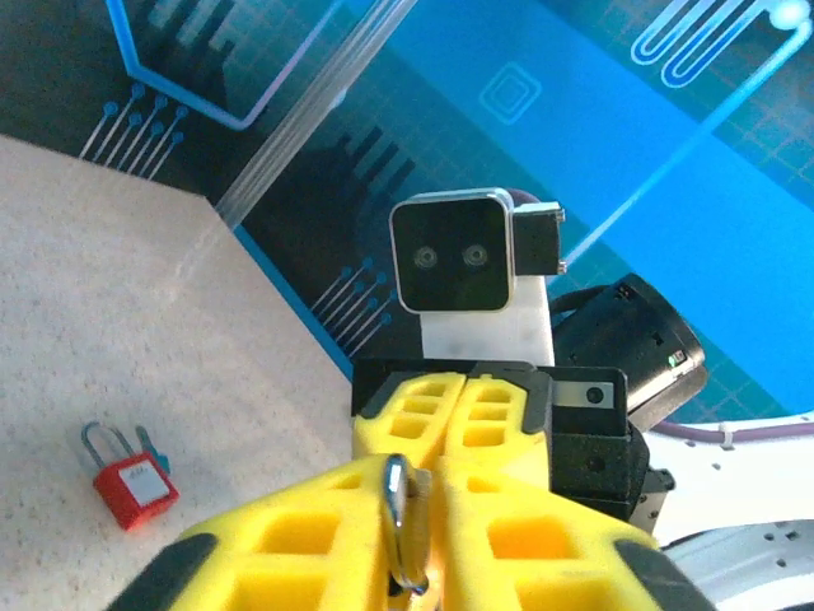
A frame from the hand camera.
Q1. In a depth image where larger numbers mean farther from the camera, which would have the smaller value, the shackle seen at x=402, y=516 or the key seen at x=149, y=447?
A1. The shackle

Q2. If a pointer moved straight across the picture from right to left, would it pass the key seen at x=149, y=447 before the shackle seen at x=402, y=516?
A2. No

Q3. If this photo were flipped vertically, which side of the shackle seen at x=402, y=516 would the key seen at x=149, y=447 appear on, left or right?
A3. Left

Q4. Starting from the middle of the photo, should the arm slide right or left to touch the red padlock seen at x=131, y=486?
A4. Left

Q5. A rangefinder aimed at the red padlock seen at x=131, y=486 accidentally measured the shackle seen at x=402, y=516 instead. Is the resulting reading for the red padlock seen at x=131, y=486 too high or too low?
A5. Too low

Q6. What sign is the red padlock seen at x=131, y=486's horizontal offset from centre if leftward counts as positive, positive or negative?
A6. Positive

